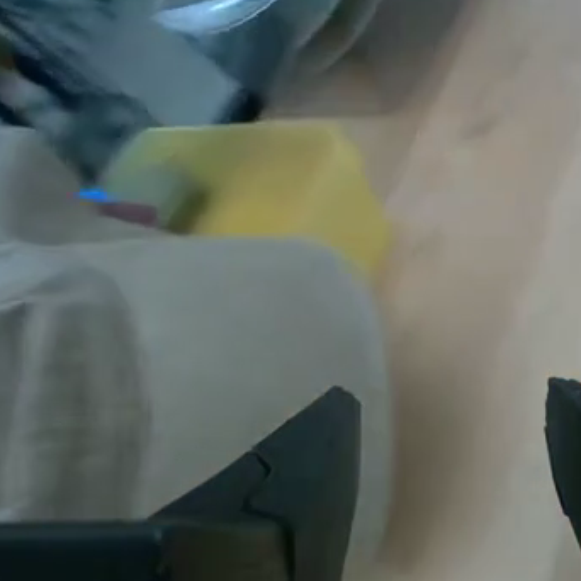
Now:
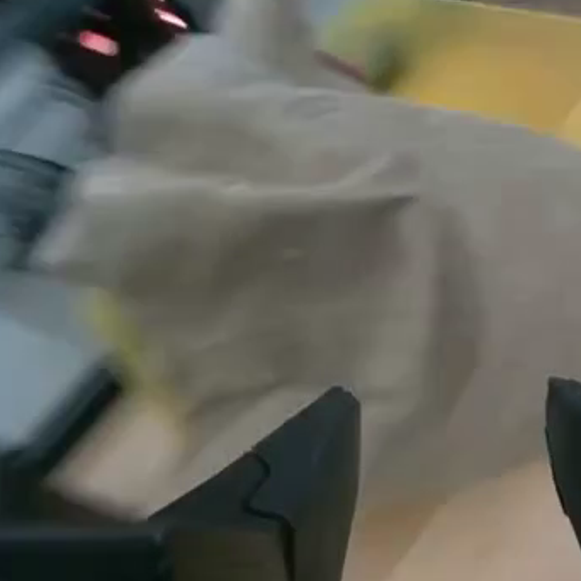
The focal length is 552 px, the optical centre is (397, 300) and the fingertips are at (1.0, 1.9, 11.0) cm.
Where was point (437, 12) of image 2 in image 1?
[219, 142]
